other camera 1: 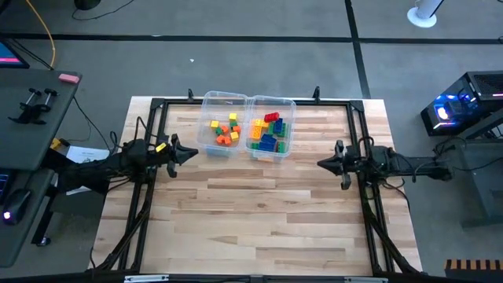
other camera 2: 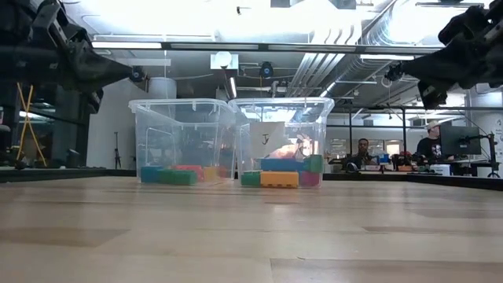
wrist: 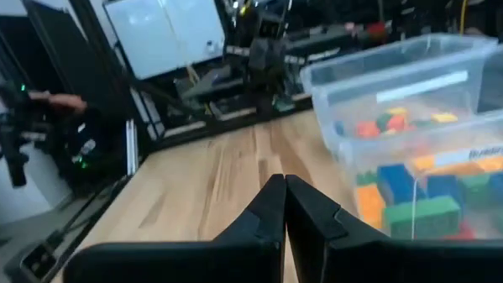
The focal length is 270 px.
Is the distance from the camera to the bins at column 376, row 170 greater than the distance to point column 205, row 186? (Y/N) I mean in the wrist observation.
N
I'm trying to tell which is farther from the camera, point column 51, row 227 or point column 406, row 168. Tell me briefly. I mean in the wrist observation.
Point column 51, row 227 sits farther back.
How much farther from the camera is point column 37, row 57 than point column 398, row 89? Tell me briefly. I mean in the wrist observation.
Point column 37, row 57 is 181.5cm farther back.
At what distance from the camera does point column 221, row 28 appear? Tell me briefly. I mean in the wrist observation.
Close to 302.3cm.
